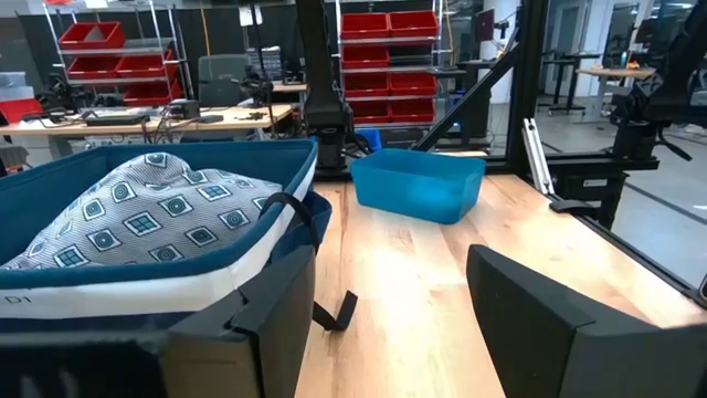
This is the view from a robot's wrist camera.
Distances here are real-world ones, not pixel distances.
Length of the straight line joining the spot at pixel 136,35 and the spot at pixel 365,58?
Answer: 2.37 metres
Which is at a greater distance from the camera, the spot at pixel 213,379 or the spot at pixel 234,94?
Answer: the spot at pixel 234,94
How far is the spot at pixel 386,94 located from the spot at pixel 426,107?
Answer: 0.44 metres
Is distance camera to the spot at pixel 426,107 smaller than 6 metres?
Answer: yes
